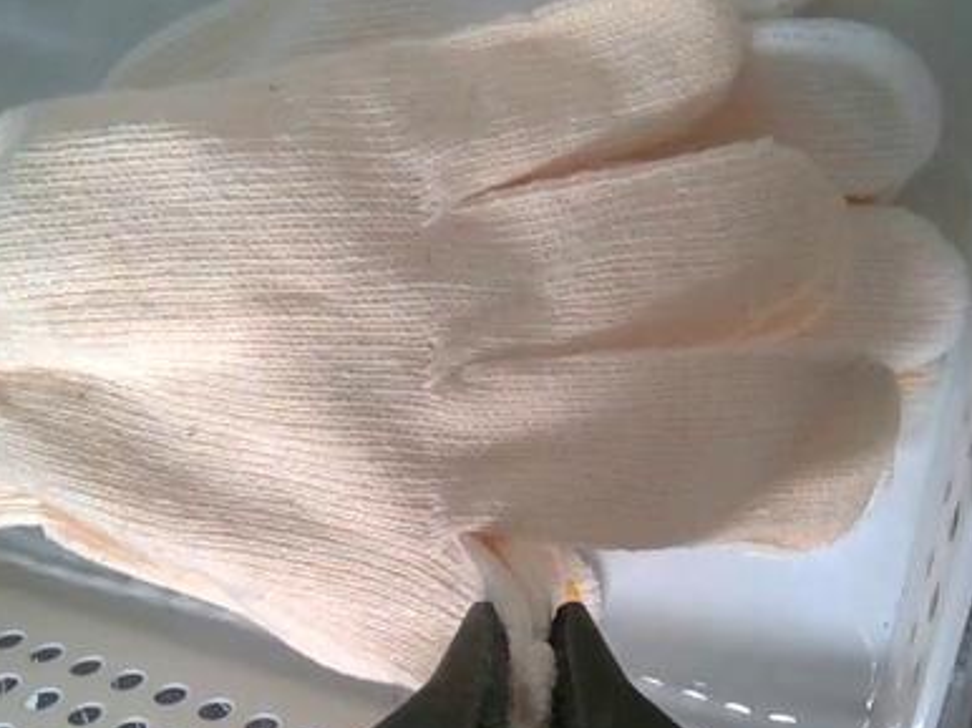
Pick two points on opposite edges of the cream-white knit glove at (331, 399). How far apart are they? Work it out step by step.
Real size ≈ 9.7 cm
Edges: (263, 75), (391, 679)
Size in the image = sqrt((391 - 263)^2 + (679 - 75)^2) = 617 px
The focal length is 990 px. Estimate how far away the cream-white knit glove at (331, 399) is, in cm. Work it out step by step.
Distance = focal length * real size / size in the image = 990 * 9.7 / 617 = 15.6 cm
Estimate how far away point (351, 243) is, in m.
0.15
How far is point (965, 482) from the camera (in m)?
0.16
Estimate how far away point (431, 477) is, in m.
0.15
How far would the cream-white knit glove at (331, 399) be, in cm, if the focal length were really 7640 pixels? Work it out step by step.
Distance = focal length * real size / size in the image = 7640 * 9.7 / 617 = 120.1 cm
